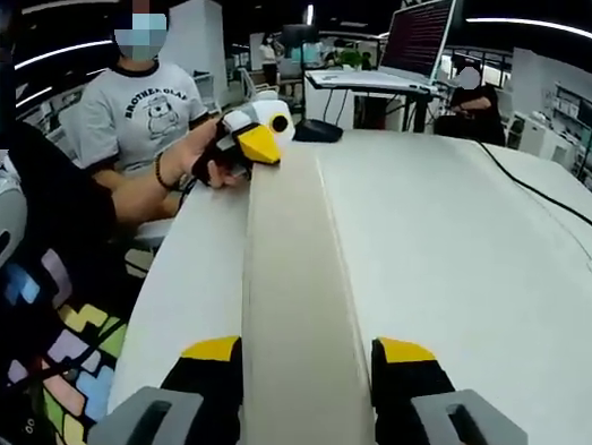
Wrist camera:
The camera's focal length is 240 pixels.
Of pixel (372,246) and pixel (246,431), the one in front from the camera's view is pixel (246,431).
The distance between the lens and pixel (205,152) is 27.9 cm.
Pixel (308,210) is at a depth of 14.8 cm.
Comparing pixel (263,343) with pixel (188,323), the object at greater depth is pixel (188,323).
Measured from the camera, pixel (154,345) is 13.9 cm away.
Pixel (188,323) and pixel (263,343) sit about 9.7 cm from each other.
